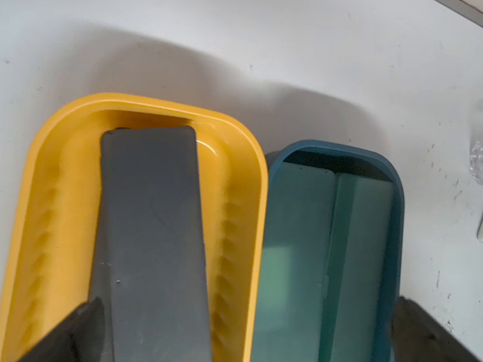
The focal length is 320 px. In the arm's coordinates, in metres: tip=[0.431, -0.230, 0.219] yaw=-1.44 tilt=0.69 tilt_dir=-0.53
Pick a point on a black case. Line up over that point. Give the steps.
Black case: at (154, 250)
Going straight down, the gripper lands at: (157, 224)
Error right in the image ≈ -0.001 m
Error up in the image ≈ -0.017 m
Image right, in the arm's axes = (cos(yaw), sin(yaw)) = (cos(-1.44), sin(-1.44)) = (0.130, -0.991)
Image up, in the arm's axes = (-sin(yaw), cos(yaw)) = (0.991, 0.130)
Move = error right × image right + error up × image up = -0.001 × (0.130, -0.991) + (-0.017) × (0.991, 0.130) = (-0.017, -0.001) m
Goal = tip + move = (0.431, -0.230) + (-0.017, -0.001) = (0.414, -0.231) m
Distance to move = √((-0.017)² + (-0.001)²) = 0.017 m
Lined up already (within 0.02 m)? 0.017 < 0.02, so yes
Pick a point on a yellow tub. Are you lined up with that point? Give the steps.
Yellow tub: at (37, 201)
Going straight down, the gripper lands at: (157, 224)
Error right in the image ≈ -0.073 m
Error up in the image ≈ 0.018 m
Image right, in the arm's axes = (cos(yaw), sin(yaw)) = (cos(-1.44), sin(-1.44)) = (0.130, -0.991)
Image up, in the arm's axes = (-sin(yaw), cos(yaw)) = (0.991, 0.130)
Move = error right × image right + error up × image up = -0.073 × (0.130, -0.991) + 0.018 × (0.991, 0.130) = (0.008, 0.075) m
Goal = tip + move = (0.431, -0.230) + (0.008, 0.075) = (0.439, -0.155) m
Distance to move = √(0.008² + 0.075²) = 0.075 m
Lined up (within 0.02 m)? 0.075 ≥ 0.02, so no
